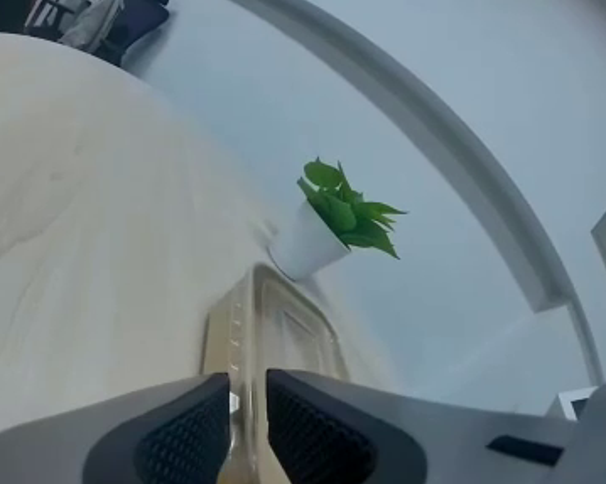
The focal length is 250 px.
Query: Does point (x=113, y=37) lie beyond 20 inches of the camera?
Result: yes
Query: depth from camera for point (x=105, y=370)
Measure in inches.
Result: about 4.0 inches
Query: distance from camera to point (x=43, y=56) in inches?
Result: about 7.9 inches
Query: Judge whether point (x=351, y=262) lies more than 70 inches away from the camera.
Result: no
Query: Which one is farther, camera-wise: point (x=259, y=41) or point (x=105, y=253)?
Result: point (x=259, y=41)
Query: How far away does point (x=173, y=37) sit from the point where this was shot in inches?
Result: about 53.8 inches
